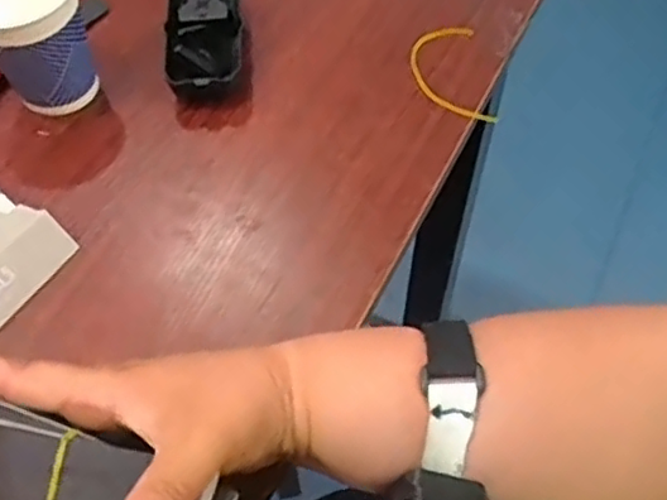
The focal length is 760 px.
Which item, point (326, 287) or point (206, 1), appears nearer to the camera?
point (326, 287)

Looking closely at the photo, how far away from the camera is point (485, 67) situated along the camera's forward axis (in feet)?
1.810

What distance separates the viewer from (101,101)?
0.544 metres

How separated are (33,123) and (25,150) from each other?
0.026 m

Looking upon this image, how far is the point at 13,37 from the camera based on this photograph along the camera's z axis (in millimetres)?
477

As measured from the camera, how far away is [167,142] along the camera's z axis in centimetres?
52.3

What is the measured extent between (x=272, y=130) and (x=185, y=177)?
0.221 ft

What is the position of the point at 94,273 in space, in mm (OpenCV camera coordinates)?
(-145, 14, 470)

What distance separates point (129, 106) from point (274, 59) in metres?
0.109

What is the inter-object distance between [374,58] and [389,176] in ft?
0.354

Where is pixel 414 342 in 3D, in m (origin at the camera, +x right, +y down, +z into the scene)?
(0.038, 0.044, 0.353)

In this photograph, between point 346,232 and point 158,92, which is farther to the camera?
point 158,92

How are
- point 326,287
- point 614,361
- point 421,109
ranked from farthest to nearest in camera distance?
1. point 421,109
2. point 326,287
3. point 614,361

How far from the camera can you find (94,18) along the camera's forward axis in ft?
1.941

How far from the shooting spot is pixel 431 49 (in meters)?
0.564

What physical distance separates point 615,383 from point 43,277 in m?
0.332

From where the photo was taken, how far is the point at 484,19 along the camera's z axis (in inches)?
22.59

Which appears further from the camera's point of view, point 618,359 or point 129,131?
point 129,131

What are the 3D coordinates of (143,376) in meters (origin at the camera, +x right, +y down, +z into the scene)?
(-0.080, 0.054, 0.324)

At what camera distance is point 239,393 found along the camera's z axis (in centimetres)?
32.2

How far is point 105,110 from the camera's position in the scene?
54.0 centimetres

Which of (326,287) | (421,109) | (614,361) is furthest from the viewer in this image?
(421,109)

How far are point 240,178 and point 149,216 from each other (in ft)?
0.206
